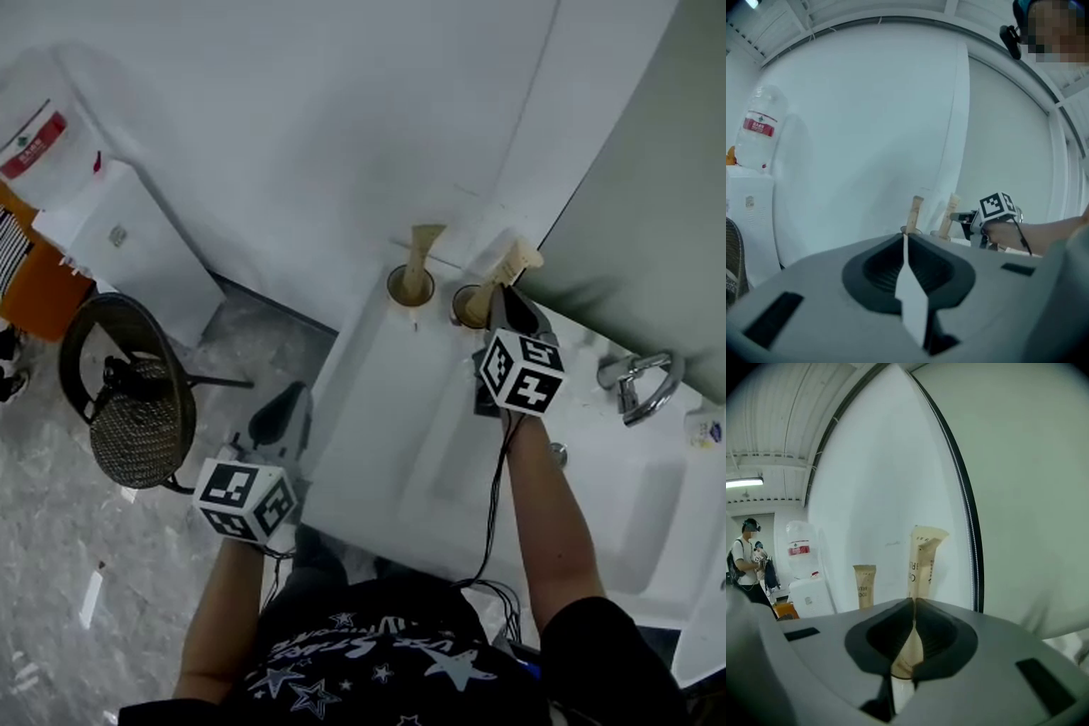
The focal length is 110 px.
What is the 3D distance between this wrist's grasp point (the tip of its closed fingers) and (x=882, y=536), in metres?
0.166

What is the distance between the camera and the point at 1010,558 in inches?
7.84

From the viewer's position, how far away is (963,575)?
0.159m

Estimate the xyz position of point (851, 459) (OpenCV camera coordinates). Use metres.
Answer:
(-0.240, -0.349, 0.355)

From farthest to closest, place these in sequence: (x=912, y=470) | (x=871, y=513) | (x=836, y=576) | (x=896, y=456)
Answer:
(x=836, y=576)
(x=871, y=513)
(x=896, y=456)
(x=912, y=470)

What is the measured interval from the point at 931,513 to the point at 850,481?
367mm

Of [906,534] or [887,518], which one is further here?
[887,518]

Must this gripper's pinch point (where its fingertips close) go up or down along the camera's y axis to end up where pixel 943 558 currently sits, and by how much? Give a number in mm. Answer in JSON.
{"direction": "up", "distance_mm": 33}

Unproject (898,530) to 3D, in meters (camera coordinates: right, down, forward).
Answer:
(-0.018, -0.028, 0.209)

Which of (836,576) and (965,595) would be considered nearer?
(965,595)

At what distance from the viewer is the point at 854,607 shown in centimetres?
43.2

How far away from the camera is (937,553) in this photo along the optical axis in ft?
0.527

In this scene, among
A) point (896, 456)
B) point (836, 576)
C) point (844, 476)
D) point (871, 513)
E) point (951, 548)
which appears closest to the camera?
point (951, 548)

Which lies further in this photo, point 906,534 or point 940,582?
point 906,534

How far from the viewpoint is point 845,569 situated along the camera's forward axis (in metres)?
0.430

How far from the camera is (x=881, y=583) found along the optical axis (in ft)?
0.862

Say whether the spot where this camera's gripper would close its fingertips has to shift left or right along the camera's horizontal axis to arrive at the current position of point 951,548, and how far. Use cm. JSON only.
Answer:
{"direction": "right", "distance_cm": 6.2}

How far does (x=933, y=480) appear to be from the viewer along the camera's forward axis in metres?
0.154

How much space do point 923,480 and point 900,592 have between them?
22.4cm

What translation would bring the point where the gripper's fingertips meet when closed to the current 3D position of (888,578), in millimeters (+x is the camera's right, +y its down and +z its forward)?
(-46, 24, 136)

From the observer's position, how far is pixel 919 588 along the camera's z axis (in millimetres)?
110

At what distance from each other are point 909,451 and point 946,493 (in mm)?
130

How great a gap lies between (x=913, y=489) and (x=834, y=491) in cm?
53.5

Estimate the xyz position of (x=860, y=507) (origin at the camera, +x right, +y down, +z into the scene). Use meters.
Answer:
(-0.141, -0.110, 0.301)

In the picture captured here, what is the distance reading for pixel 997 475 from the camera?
0.648 feet

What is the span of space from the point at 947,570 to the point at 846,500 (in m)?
0.426

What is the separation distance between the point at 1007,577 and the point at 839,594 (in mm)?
819
